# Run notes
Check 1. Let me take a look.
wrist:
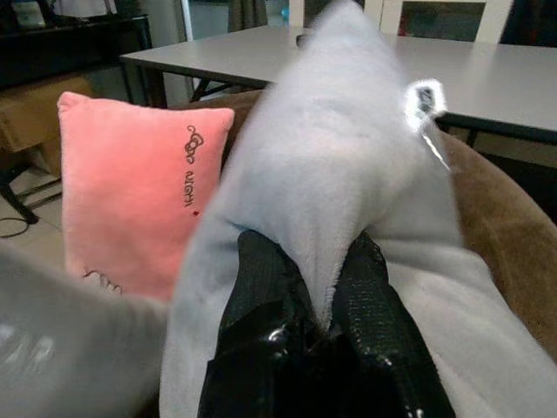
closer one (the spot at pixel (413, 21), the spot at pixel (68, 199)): The spot at pixel (68, 199).
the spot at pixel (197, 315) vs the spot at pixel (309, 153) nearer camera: The spot at pixel (309, 153).
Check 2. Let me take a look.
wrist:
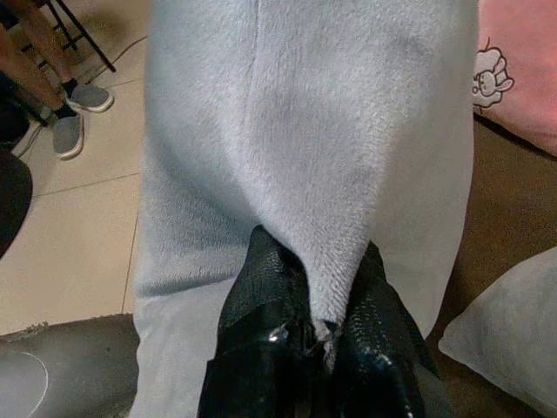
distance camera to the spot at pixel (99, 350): 284 mm.
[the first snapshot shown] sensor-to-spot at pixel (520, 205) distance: 378 mm.
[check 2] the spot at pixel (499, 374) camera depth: 335 mm.
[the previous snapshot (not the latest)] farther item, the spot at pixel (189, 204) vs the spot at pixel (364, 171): The spot at pixel (189, 204).
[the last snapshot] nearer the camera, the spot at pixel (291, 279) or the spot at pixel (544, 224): The spot at pixel (291, 279).
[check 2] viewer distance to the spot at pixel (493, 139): 517 mm.
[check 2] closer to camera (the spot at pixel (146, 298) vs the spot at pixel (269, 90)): The spot at pixel (269, 90).
